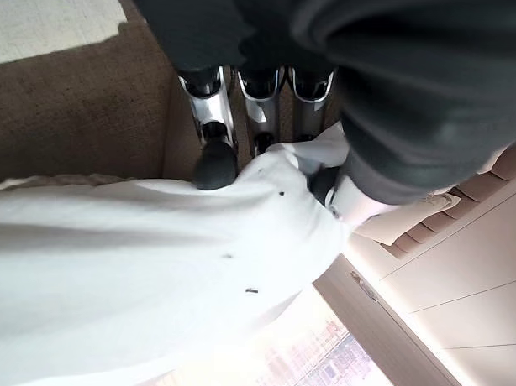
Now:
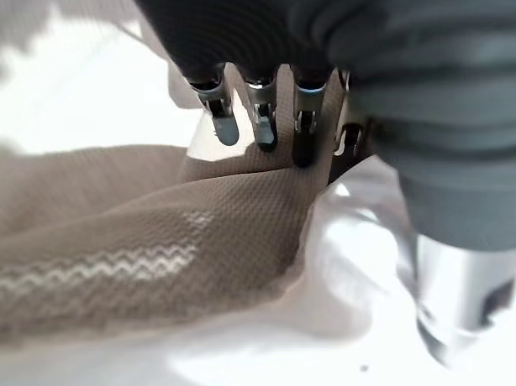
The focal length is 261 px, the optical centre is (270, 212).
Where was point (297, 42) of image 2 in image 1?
on the gripper
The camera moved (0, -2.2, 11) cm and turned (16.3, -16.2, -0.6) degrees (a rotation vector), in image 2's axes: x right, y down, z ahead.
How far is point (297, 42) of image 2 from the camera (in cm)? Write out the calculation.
In image 1: it moves with the camera, so can't triangulate
Estimated depth ≈ 6.9 cm
